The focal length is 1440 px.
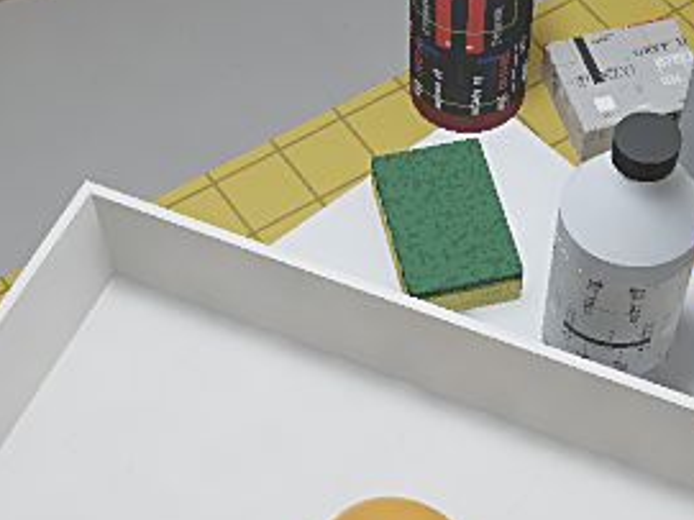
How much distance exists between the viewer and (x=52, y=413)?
0.755 meters

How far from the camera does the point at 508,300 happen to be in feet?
2.579

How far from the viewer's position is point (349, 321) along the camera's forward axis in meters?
0.735

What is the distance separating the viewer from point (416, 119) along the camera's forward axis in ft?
2.854

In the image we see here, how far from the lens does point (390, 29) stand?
1.834m

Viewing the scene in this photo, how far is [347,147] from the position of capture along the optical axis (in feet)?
2.818
